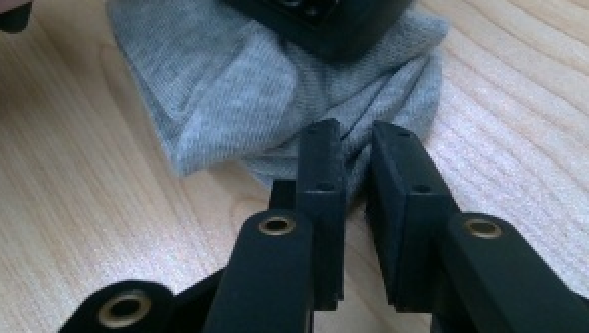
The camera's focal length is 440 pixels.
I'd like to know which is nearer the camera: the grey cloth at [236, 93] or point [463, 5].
the grey cloth at [236, 93]

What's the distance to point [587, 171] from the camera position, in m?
about 0.105 metres

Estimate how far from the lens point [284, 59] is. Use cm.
about 9.7 centimetres

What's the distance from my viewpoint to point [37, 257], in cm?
about 12.2 centimetres

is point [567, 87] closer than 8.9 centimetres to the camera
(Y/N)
N

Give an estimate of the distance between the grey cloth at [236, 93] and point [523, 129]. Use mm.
about 76 millimetres

